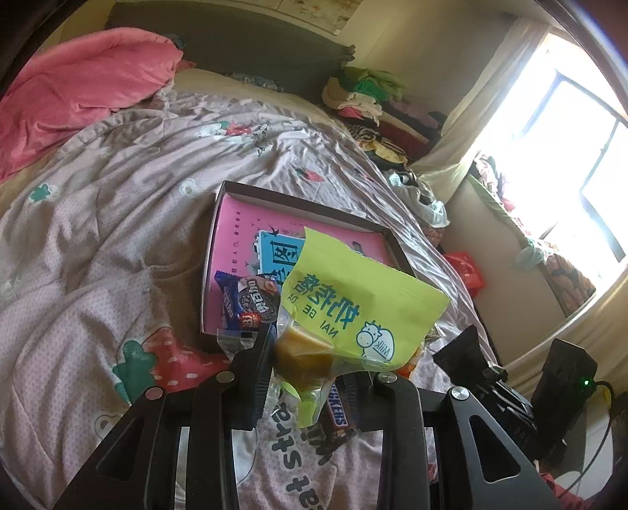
the blue cookie packet at [245, 302] distance from lens (millimetres) = 209
the surface at [448, 175] ↔ the brown chocolate bar at [340, 416] distance (millimetres) = 1846
point-to-point distance the blue cookie packet at [245, 302]–the surface at [228, 192] (millimetres) = 185
distant one of the surface at [316, 288], the surface at [116, 271] = surface at [116, 271]
distance to the surface at [448, 175] minus distance to the surface at [228, 192] (millimetres) = 1181
